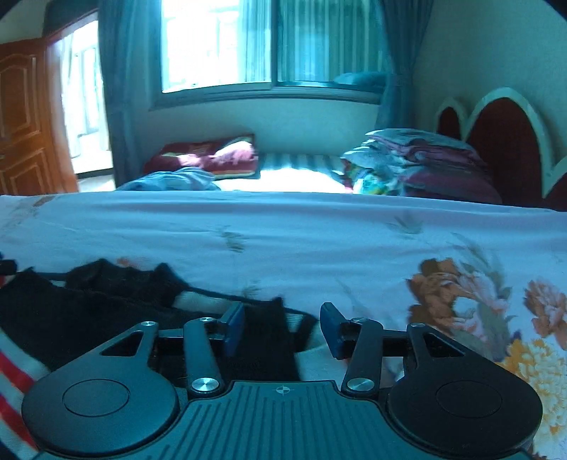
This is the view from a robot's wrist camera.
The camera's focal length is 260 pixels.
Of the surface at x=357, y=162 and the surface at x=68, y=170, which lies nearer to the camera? That's the surface at x=357, y=162.
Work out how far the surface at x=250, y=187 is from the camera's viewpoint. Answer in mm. Roughly 1182 mm.
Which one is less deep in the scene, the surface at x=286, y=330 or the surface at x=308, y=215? The surface at x=286, y=330 is closer to the camera.
